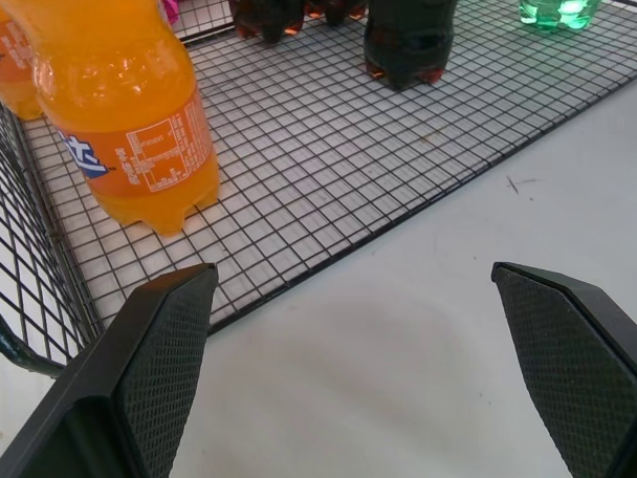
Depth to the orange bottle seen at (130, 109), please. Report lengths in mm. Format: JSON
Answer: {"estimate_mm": 161}
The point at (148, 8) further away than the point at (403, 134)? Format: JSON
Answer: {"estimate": false}
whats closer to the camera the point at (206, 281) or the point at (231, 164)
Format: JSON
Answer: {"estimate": "point at (206, 281)"}
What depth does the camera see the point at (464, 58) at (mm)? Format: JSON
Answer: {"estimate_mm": 321}
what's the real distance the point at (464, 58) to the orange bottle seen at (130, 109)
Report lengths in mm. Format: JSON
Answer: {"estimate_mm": 263}
